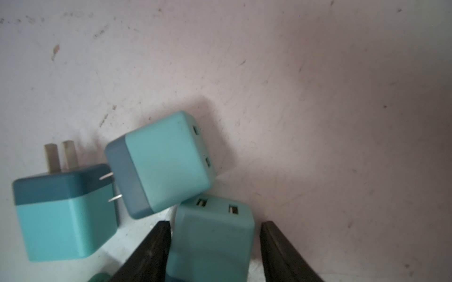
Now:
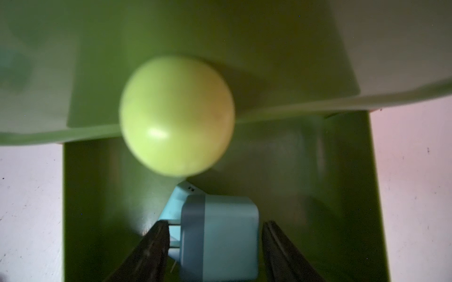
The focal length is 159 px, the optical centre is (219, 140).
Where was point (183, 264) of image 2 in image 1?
moved
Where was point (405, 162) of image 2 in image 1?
out of view
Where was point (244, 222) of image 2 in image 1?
moved
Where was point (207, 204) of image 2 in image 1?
moved
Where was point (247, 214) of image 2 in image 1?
moved
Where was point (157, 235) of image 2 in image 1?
on the gripper
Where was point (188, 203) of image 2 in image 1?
moved
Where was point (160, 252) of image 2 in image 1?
on the gripper
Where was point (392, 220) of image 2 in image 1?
out of view
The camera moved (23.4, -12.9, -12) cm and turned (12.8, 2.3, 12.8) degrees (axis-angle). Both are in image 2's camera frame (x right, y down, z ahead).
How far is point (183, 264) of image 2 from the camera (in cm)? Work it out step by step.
Same point in image 1: it moved, so can't triangulate
Depth by eye ~ 7.6 cm
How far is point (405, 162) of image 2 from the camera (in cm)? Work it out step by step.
Same point in image 1: out of view, so can't triangulate
Depth by eye ~ 20.7 cm
